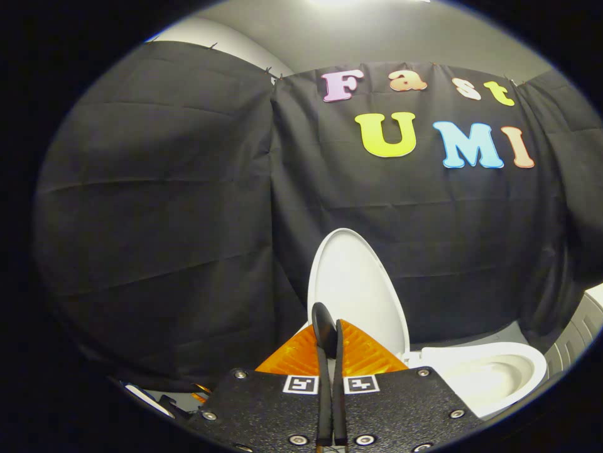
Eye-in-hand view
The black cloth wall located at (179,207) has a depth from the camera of 641 mm.
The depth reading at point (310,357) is 89 mm.
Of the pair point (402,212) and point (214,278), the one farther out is point (402,212).
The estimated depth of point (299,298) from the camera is 1077 mm.
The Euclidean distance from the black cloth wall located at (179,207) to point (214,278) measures 325 mm.
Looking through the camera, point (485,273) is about 677 mm away.
